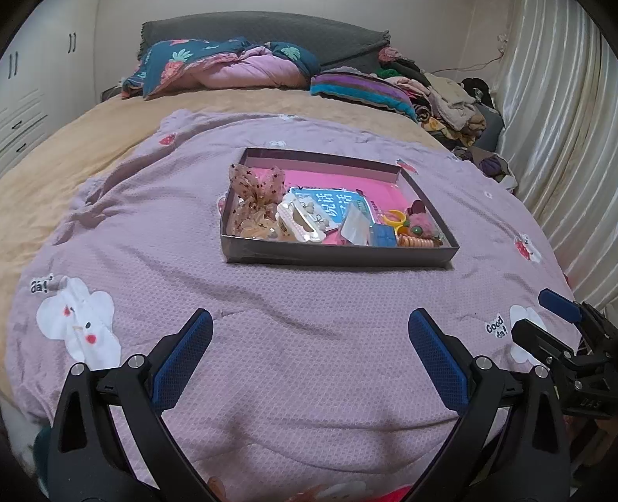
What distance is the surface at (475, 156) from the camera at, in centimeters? Approx. 134.7 cm
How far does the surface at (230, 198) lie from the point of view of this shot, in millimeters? Approx. 283 mm
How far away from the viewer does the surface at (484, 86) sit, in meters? Approx. 1.332 m
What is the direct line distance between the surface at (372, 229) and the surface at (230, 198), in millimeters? Approx. 181 mm
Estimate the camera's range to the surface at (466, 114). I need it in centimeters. Approx. 132.5 cm
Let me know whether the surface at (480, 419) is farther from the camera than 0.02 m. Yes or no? Yes
